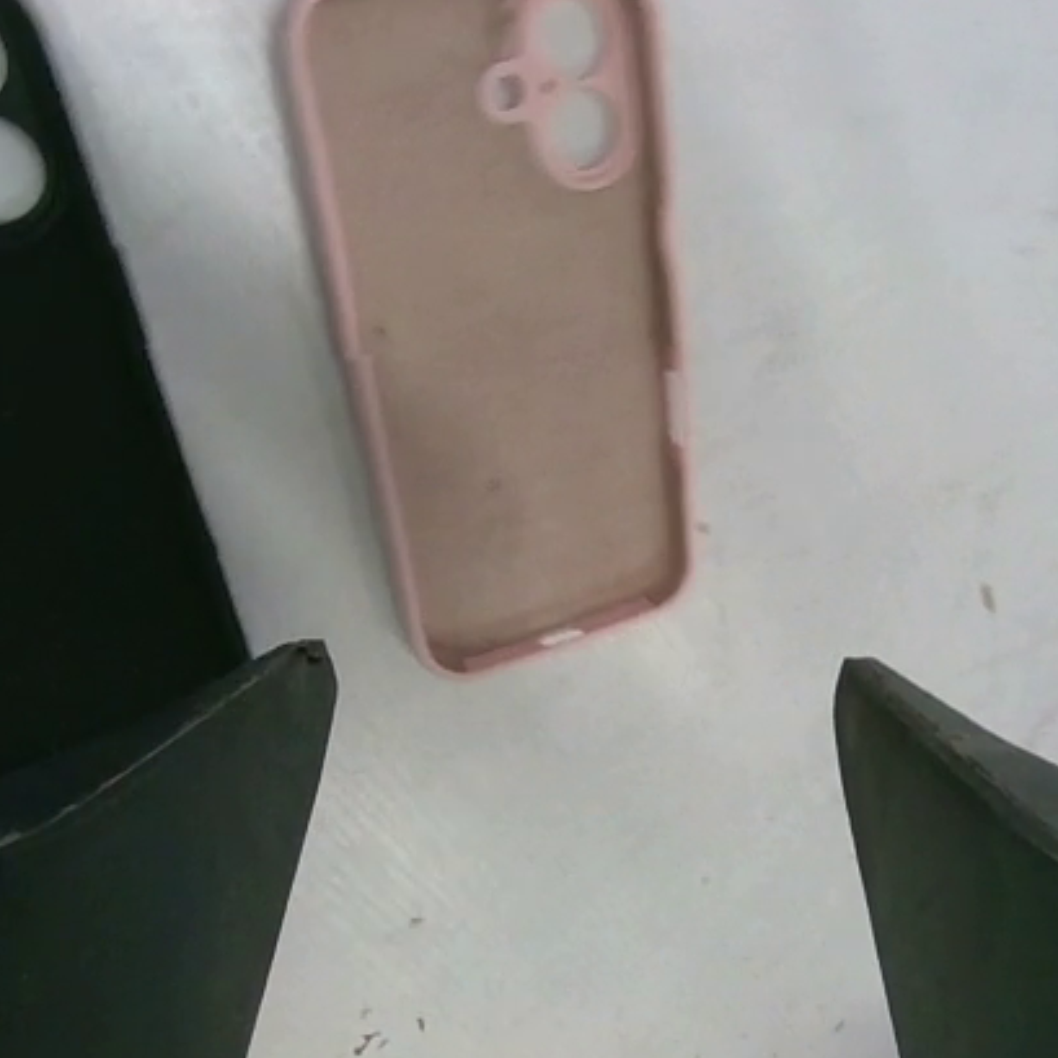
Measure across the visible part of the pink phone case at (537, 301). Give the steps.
Real span ≈ 7.9 cm
Edges: (335, 330), (674, 282)
Span in the image = sqrt((674 - 335)^2 + (330 - 282)^2) = 342 px
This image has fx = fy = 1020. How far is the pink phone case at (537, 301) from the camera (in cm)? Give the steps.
Distance from the camera = focal length * real span / span in the image = 1020 * 7.9 / 342 = 23.6 cm
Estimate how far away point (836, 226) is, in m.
0.26
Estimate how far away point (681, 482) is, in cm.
26.3
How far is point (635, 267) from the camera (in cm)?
23.6
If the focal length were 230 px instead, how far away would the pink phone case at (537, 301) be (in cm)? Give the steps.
Distance from the camera = focal length * real span / span in the image = 230 * 7.9 / 342 = 5.3 cm
